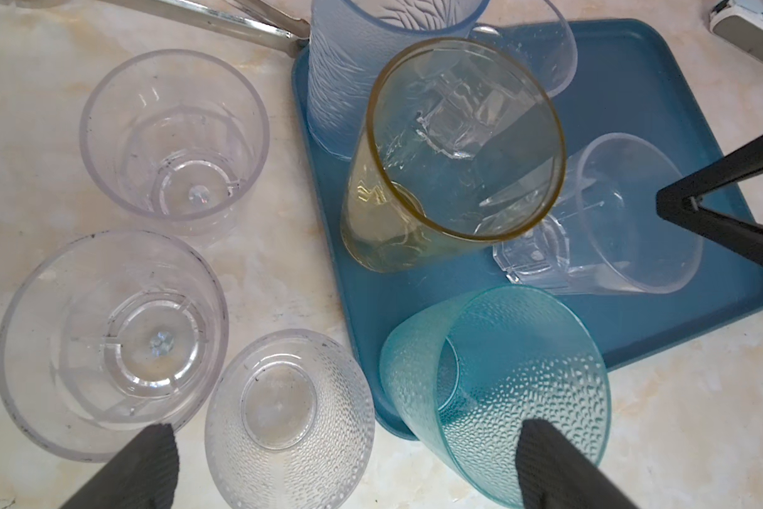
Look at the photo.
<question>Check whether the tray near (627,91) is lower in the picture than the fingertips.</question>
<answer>No.</answer>
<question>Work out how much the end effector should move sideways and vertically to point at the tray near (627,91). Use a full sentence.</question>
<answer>The alignment correction needed for the tray in the end effector's frame is 27 centimetres to the right and 0 centimetres up.</answer>
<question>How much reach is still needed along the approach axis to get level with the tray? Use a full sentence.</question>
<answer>Ignoring sideways offset, the tray is ahead of the fingertips along the approach axis by 34 centimetres.</answer>
